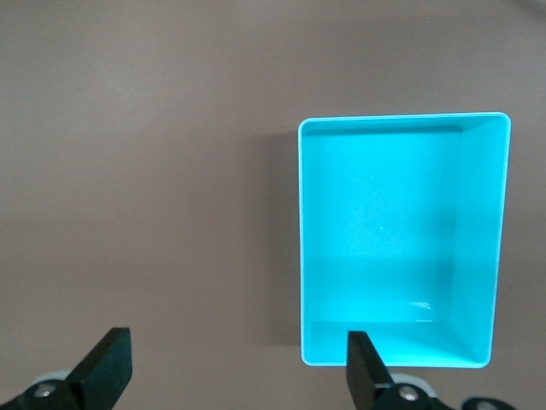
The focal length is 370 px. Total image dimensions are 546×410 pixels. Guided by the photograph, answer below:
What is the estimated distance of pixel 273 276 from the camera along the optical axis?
22.67 inches

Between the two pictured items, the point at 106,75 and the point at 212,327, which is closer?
the point at 106,75

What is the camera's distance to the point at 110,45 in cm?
52.9

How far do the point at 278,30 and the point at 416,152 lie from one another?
0.261m

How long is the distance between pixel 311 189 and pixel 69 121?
382 mm

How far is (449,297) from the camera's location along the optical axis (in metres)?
0.565

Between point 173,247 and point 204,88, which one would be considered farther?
point 173,247

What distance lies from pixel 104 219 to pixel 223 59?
1.008 feet

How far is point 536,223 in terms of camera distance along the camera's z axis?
1.762 ft

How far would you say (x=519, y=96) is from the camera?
509mm

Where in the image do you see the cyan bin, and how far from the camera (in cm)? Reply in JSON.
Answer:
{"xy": [497, 249], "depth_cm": 45.3}

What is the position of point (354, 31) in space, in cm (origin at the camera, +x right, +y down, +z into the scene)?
(11.2, -24.0, 50.7)

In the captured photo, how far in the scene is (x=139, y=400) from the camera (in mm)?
630

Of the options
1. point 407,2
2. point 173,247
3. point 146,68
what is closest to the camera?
point 407,2

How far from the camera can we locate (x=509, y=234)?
0.543 metres

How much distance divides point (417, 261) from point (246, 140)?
12.32 inches

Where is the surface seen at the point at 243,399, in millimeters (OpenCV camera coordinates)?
(-51, 327, 617)

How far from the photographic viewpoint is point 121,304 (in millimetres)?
600
